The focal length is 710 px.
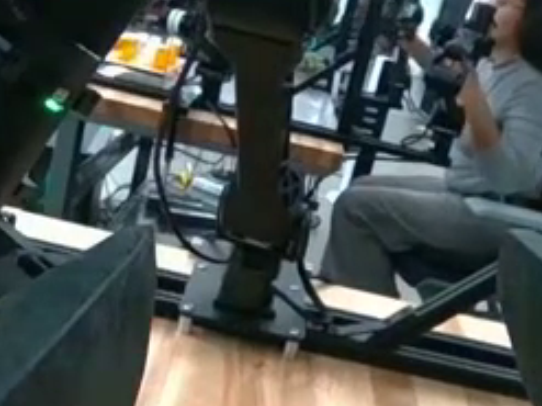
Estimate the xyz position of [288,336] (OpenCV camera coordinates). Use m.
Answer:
(0.017, 0.128, 0.702)

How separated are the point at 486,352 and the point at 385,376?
125mm

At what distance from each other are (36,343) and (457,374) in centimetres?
70.6

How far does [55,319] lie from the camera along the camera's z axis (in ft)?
0.25

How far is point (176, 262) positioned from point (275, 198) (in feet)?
0.65

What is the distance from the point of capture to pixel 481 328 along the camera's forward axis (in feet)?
2.70

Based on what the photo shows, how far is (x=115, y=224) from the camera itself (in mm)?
2497

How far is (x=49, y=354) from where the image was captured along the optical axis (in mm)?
69

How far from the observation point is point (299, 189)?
0.68 m

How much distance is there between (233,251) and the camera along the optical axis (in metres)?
0.72

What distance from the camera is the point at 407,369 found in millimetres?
728

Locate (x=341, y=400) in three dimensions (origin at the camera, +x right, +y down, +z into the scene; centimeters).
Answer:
(6.3, 17.6, 65.6)

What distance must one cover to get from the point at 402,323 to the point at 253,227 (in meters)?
0.18

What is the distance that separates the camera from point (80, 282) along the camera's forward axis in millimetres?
85

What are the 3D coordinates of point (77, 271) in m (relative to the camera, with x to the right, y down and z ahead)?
(-0.024, 0.008, 0.089)

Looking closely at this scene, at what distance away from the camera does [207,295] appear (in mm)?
737
